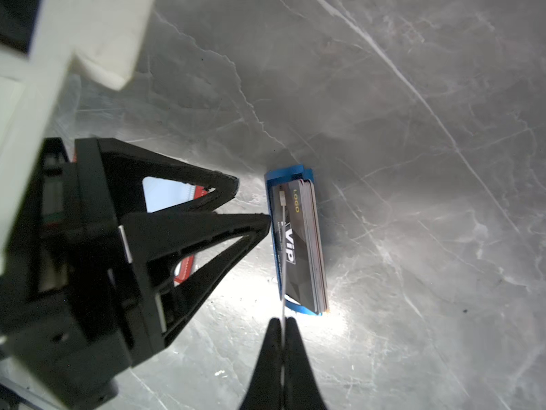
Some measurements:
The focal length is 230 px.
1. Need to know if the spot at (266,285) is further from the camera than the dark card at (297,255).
yes
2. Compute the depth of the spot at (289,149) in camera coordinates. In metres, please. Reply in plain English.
Looking through the camera, the spot at (289,149) is about 0.218 metres away.
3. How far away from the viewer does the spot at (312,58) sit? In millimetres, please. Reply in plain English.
Seen from the camera, the spot at (312,58) lies at a depth of 207 millimetres.
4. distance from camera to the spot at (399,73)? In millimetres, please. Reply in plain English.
The range from the camera to the spot at (399,73) is 191 millimetres.
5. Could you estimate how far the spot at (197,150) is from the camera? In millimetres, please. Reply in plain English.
From where the picture was taken, the spot at (197,150) is about 241 millimetres away.
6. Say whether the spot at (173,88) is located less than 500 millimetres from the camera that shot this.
yes
